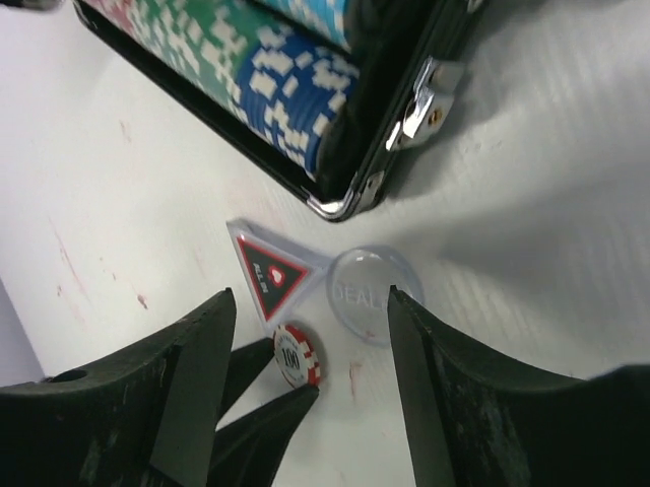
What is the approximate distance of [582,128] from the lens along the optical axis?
119 mm

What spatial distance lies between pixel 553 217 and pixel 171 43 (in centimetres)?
15.4

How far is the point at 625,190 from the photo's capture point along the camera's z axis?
0.117 metres

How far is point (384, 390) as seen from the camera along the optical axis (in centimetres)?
20.4

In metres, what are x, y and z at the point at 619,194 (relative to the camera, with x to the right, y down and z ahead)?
(0.087, -0.015, 0.118)

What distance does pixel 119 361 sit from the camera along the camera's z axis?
83 millimetres

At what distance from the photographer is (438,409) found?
0.282ft

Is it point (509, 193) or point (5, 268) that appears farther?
point (5, 268)

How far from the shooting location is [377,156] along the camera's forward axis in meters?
0.127

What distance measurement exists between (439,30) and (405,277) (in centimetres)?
9.8

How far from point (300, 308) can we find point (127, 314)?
0.250 m

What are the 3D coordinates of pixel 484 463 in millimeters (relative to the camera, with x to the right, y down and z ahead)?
(26, 36, 65)

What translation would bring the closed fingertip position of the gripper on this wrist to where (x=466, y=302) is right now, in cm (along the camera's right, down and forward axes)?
(6.2, 0.3, 1.2)

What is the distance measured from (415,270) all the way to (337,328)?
6.2cm

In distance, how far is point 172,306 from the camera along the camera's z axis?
0.326m

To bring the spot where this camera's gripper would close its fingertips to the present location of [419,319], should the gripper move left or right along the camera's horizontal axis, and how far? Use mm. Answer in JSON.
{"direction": "right", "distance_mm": 31}

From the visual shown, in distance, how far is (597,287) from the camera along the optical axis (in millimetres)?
129

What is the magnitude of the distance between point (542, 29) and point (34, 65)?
0.417 meters

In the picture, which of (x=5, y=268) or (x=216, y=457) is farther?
(x=5, y=268)

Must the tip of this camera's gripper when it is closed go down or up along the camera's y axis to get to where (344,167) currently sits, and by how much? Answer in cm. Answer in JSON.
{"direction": "up", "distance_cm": 4.5}

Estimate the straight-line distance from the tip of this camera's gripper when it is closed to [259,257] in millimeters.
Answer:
79

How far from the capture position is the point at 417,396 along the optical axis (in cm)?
10.4

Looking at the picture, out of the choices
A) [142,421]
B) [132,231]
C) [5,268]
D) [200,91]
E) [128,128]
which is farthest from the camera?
[5,268]

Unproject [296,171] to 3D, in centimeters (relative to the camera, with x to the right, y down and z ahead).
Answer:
(-1.2, -2.8, 15.0)

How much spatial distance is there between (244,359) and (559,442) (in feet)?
0.658

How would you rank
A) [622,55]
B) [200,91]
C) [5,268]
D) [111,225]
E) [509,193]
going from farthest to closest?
[5,268]
[111,225]
[200,91]
[509,193]
[622,55]

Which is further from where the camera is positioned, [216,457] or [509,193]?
[216,457]
